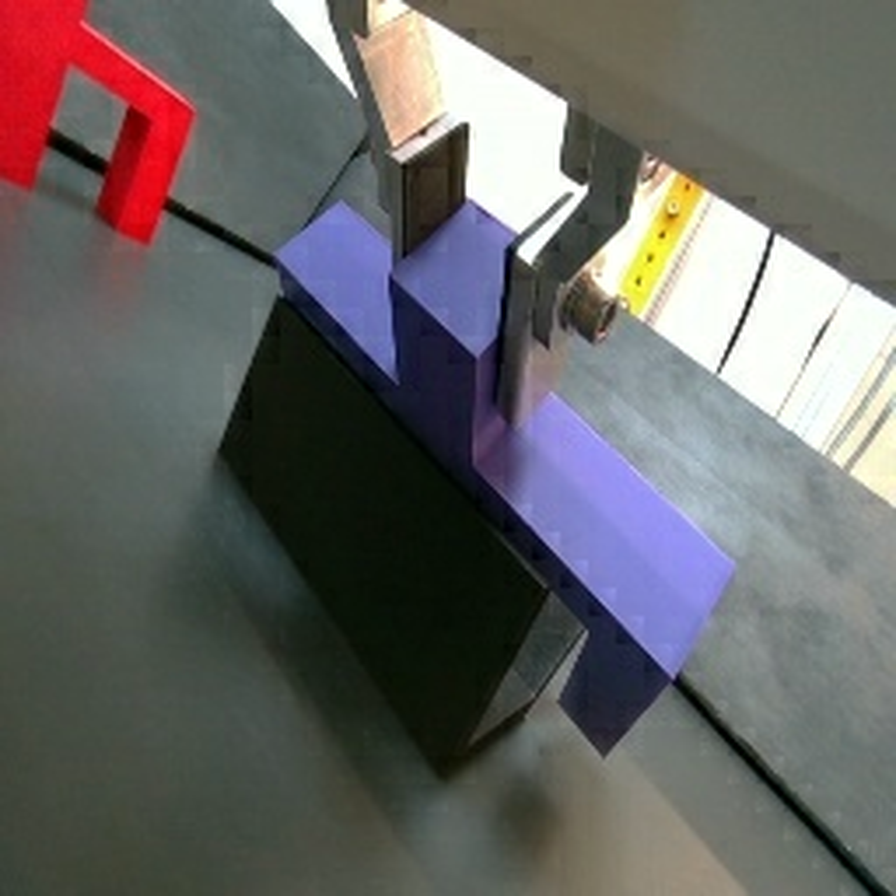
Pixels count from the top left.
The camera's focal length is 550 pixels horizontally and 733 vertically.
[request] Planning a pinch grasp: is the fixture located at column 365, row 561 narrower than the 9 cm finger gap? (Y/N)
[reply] Y
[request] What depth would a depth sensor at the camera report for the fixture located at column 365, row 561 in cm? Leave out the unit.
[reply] 16.2
